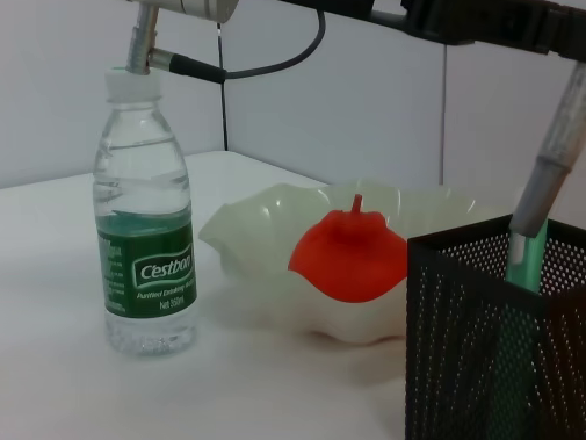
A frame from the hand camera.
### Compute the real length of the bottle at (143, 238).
17.1 centimetres, roughly.

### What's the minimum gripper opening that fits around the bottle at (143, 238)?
5.8 centimetres

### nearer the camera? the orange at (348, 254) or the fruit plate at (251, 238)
Going with the orange.

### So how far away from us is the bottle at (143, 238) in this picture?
41.4 centimetres, roughly.

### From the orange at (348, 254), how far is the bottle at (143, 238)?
approx 13.1 centimetres

